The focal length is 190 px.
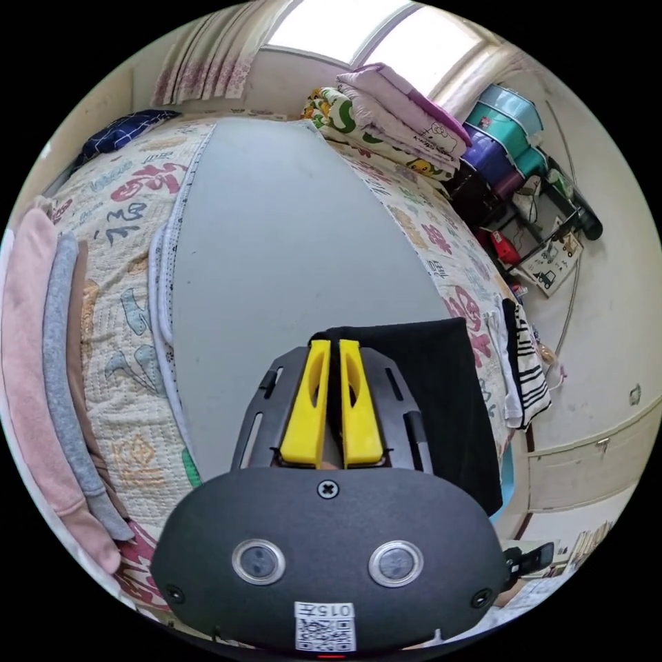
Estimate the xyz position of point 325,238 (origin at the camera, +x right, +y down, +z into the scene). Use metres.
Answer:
(-0.012, -0.163, 0.296)

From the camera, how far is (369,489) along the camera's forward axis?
0.147ft

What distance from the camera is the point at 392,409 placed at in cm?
7.6

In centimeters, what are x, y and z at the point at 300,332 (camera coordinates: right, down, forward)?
(-3.6, -0.6, 21.7)

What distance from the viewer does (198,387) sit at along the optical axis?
154 mm

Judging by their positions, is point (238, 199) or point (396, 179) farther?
point (396, 179)

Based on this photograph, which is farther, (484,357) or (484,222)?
(484,222)

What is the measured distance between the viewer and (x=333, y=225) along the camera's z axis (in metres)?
0.32

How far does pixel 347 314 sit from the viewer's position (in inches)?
9.93

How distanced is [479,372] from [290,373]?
0.47m

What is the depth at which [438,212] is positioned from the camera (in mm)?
728

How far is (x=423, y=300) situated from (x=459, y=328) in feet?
0.28

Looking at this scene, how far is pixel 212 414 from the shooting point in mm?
151

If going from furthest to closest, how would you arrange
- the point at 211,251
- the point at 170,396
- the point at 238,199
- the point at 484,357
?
the point at 484,357, the point at 238,199, the point at 211,251, the point at 170,396

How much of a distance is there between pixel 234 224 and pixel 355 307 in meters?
0.22

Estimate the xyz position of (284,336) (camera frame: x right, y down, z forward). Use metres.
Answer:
(-0.053, 0.000, 0.207)

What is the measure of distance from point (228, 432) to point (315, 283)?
7.95 inches

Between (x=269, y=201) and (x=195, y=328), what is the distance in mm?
263

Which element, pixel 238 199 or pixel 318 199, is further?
pixel 318 199

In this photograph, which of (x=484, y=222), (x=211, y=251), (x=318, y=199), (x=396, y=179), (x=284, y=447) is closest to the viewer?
(x=284, y=447)

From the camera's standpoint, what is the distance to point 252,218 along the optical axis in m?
0.25

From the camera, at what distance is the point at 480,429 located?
27.4 centimetres

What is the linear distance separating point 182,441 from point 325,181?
0.57 m
